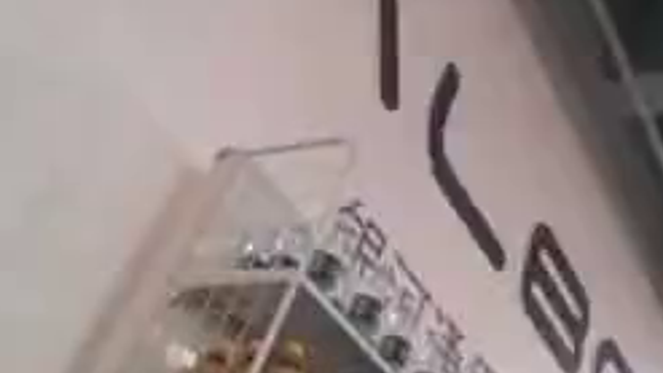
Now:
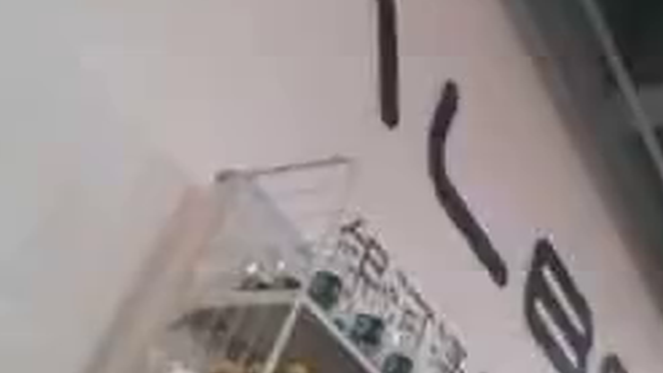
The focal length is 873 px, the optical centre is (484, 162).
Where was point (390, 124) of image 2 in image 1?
[390, 106]
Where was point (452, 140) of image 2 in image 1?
[451, 123]
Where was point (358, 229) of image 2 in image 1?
[356, 210]
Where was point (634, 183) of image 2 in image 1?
[633, 170]
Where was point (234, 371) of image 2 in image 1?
[232, 349]
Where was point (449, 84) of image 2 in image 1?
[450, 67]
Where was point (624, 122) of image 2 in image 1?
[624, 107]
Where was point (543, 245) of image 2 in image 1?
[541, 229]
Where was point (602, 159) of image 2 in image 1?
[601, 145]
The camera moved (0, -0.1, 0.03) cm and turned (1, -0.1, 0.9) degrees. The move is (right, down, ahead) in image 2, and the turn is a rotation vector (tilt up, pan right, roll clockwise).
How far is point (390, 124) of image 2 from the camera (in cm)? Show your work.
In image 1: (390, 106)
Lens distortion: small
Corrected for the turn = (390, 106) rotated by (-1, 0.1, -0.9) degrees = (391, 123)
Shift in x = 391 - 390 = 1 px, too small to triangulate
Depth ≈ 78.3 cm
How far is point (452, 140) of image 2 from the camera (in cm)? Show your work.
In image 1: (451, 123)
Lens distortion: small
Corrected for the turn = (451, 123) rotated by (-1, 0.1, -0.9) degrees = (452, 139)
Shift in y = 139 - 140 = -1 px, too small to triangulate
Depth ≈ 87.9 cm
